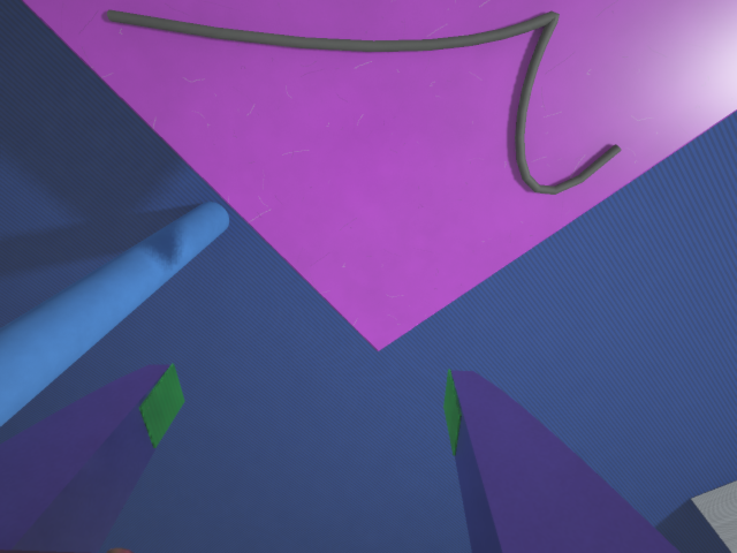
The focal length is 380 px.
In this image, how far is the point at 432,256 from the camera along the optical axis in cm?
32.2

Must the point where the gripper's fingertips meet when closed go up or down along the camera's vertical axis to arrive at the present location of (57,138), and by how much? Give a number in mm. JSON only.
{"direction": "up", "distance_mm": 382}

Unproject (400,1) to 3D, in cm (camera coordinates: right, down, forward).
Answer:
(2.0, -17.8, 24.6)

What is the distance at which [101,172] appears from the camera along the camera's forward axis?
996 mm

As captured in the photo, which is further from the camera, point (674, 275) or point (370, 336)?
point (674, 275)

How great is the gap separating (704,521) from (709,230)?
1.295 m

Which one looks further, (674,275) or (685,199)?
(674,275)

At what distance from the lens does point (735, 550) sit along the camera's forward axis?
1293mm

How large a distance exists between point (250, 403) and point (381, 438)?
19.12 inches

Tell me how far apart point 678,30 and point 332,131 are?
0.237 meters

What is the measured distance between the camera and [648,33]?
0.249 metres

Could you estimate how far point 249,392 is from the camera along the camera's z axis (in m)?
1.309

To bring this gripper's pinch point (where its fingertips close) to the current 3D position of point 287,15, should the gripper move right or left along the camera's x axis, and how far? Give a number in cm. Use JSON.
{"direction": "left", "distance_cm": 3.6}

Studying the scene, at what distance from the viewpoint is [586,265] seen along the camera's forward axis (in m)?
1.065

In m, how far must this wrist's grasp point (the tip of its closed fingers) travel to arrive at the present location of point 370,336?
0.244

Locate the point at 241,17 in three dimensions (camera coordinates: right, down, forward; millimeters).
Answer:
(-84, -172, 253)

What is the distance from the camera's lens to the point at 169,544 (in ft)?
5.634

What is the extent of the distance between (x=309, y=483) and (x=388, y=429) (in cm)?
43.3

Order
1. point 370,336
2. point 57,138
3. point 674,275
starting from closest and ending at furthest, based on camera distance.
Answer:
point 370,336 < point 57,138 < point 674,275

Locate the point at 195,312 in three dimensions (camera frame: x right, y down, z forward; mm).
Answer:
(-535, 112, 1175)

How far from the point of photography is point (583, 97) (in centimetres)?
26.6

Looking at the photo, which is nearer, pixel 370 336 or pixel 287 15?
pixel 287 15

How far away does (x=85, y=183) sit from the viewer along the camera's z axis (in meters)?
1.010

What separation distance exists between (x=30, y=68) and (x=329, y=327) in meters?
0.979

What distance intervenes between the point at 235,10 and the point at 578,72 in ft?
0.768

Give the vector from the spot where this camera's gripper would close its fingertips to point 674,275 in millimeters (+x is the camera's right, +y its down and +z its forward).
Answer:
(877, -35, 952)

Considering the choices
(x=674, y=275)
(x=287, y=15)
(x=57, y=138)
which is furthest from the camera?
(x=674, y=275)
